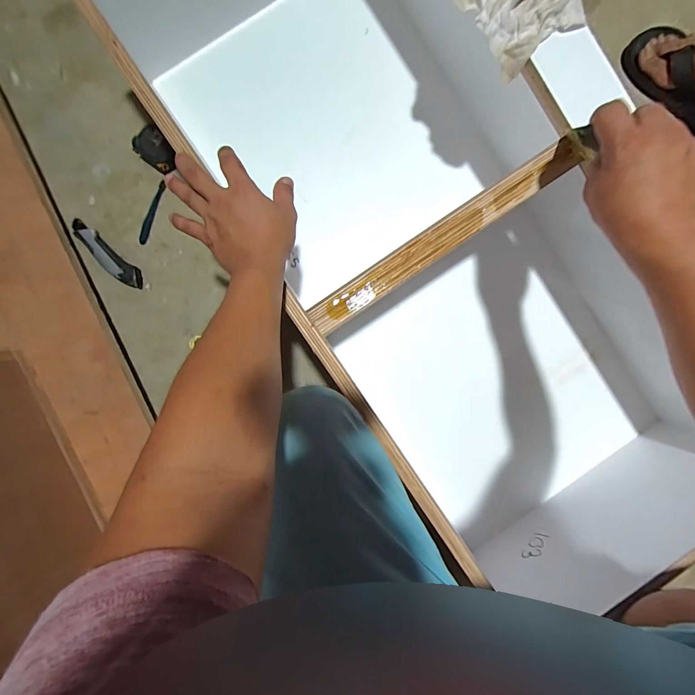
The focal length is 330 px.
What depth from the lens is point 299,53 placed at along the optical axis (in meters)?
0.602

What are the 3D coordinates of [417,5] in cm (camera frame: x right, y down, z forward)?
(12.4, -61.0, 59.0)

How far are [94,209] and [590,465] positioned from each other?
1.036 m

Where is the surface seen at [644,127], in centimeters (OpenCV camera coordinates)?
(26.5, -19.6, 29.5)

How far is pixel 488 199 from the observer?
0.405m

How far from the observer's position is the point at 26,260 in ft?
1.809

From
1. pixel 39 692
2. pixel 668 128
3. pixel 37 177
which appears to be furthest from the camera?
pixel 37 177

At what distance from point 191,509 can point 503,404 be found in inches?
23.51

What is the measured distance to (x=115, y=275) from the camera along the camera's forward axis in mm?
596

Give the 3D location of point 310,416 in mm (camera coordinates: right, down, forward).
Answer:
(-39, 72, 348)

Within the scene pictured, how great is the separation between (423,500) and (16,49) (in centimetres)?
99.6

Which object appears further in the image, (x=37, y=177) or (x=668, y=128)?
(x=37, y=177)

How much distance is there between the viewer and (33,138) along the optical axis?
572 mm

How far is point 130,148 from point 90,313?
306mm

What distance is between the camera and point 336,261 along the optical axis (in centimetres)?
62.7

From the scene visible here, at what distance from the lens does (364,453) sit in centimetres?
35.4

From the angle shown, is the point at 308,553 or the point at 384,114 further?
the point at 384,114

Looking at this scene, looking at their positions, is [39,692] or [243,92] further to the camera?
[243,92]

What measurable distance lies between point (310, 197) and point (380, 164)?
0.478ft

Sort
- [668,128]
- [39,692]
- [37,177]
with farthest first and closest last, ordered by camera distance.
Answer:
[37,177], [668,128], [39,692]

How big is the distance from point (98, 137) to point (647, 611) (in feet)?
3.503

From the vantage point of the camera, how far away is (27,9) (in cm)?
57.8

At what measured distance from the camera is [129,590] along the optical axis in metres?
0.134
